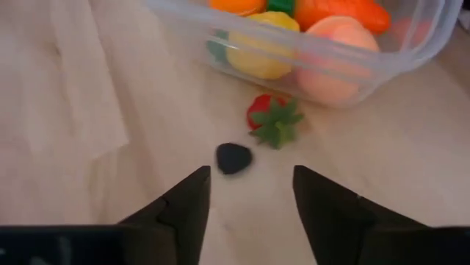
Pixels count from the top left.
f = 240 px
Relative to the end effector, the red strawberry at (273, 118) falls on the right.
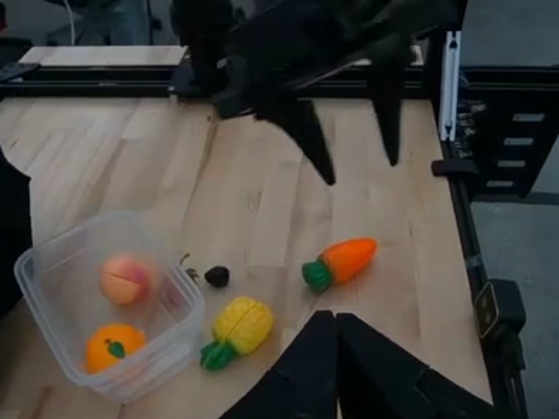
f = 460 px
Relative to the end effector, the carrot falls on the right.
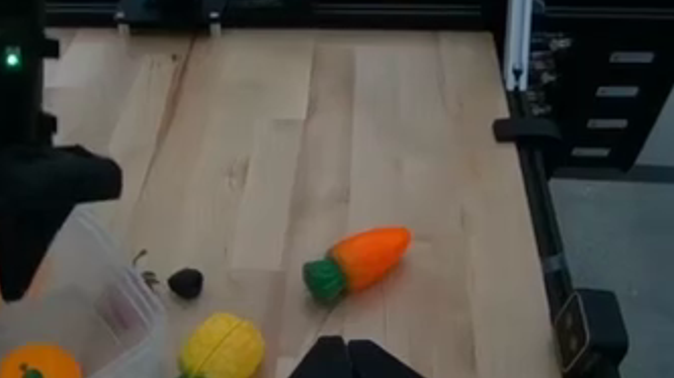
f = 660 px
Relative to the end effector, the carrot falls on the right.
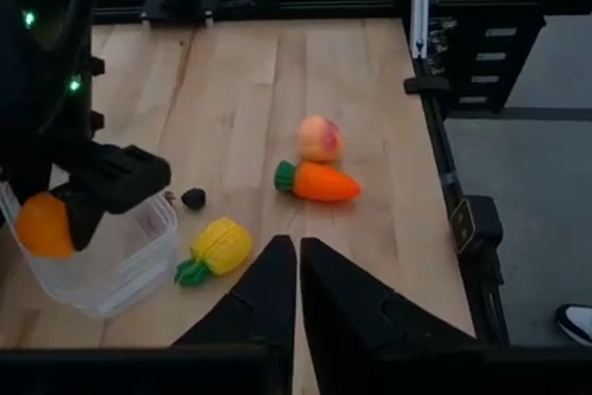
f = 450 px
Relative to the end effector, the carrot at (314, 180) falls on the right.
